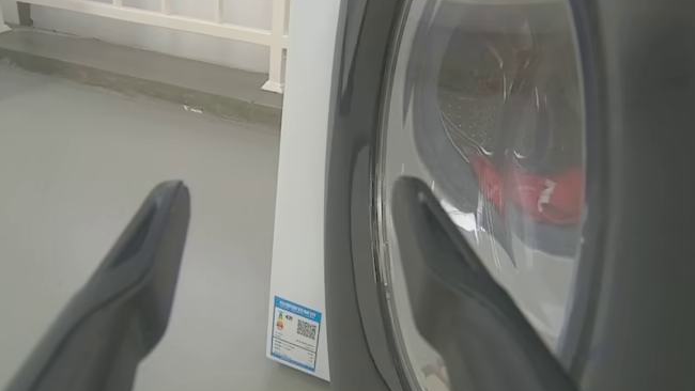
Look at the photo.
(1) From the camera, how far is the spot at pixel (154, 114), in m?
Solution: 1.3
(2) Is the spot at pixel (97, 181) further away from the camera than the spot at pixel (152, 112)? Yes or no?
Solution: no
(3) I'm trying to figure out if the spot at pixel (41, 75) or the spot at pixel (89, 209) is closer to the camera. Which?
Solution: spot at pixel (89, 209)
